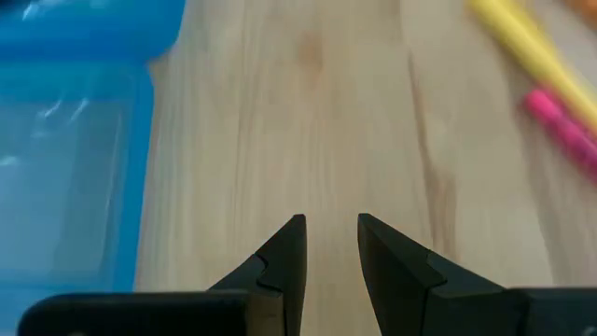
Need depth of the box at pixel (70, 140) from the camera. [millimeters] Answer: That's 165 millimeters.
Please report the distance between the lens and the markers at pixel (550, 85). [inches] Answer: It's roughly 5.6 inches from the lens.
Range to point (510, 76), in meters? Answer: Depth: 0.148 meters.
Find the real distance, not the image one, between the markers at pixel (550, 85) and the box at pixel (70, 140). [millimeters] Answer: About 247 millimeters apart.
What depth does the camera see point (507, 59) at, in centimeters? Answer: Around 15.1 centimeters.
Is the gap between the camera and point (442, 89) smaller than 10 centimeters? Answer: no
